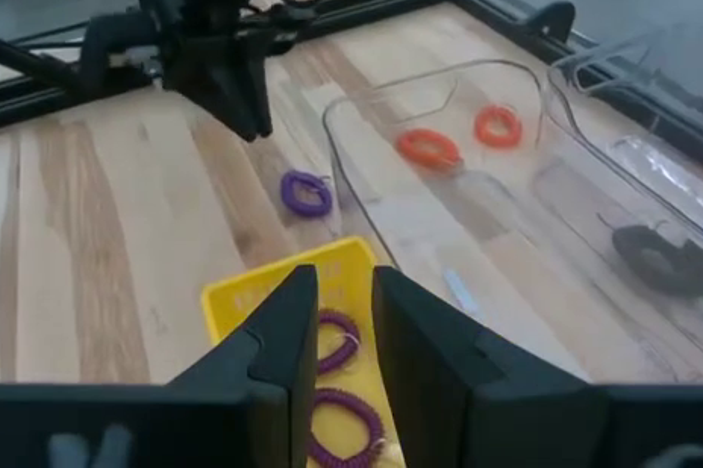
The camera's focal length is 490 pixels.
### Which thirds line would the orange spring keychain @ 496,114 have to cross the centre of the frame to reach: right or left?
left

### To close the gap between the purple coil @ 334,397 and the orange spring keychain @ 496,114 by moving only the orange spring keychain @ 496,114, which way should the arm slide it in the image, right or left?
left

